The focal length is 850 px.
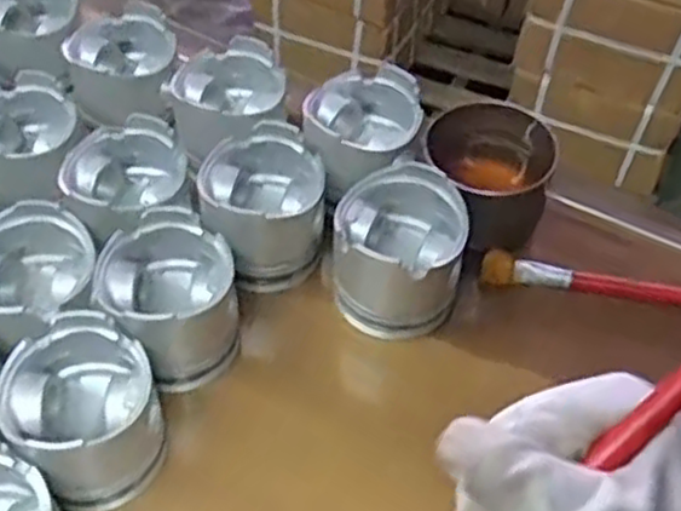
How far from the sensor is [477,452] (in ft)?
0.821

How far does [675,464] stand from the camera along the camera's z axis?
0.257 metres

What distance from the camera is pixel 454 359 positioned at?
614 mm

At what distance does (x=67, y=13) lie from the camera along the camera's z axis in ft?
2.533

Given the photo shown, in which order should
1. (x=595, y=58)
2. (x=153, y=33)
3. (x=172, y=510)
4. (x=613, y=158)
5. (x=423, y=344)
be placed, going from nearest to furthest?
(x=172, y=510)
(x=423, y=344)
(x=153, y=33)
(x=595, y=58)
(x=613, y=158)

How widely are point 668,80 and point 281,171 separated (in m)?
1.162

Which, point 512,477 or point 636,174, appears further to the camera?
point 636,174

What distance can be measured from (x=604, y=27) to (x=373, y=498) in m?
1.218

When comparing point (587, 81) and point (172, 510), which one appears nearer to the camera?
point (172, 510)

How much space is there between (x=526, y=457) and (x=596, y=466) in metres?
0.024

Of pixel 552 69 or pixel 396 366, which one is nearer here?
pixel 396 366

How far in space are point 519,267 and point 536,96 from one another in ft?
3.633

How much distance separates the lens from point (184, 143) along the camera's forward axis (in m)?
0.684

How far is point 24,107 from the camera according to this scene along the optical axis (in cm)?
67.7

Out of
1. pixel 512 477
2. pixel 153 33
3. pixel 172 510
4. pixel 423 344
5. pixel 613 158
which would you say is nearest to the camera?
pixel 512 477

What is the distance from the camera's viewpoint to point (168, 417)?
1.942ft

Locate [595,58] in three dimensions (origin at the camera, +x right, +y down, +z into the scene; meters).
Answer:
(0.474, -0.366, 1.592)

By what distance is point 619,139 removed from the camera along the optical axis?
5.656 feet

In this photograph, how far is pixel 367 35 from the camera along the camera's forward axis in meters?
1.767

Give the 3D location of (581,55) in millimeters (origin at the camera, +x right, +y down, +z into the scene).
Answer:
(448, -373, 1594)

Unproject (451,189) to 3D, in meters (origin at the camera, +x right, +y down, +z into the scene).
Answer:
(0.079, -0.047, 0.606)

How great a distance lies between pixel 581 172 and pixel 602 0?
0.418m

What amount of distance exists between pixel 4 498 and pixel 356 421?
235 mm
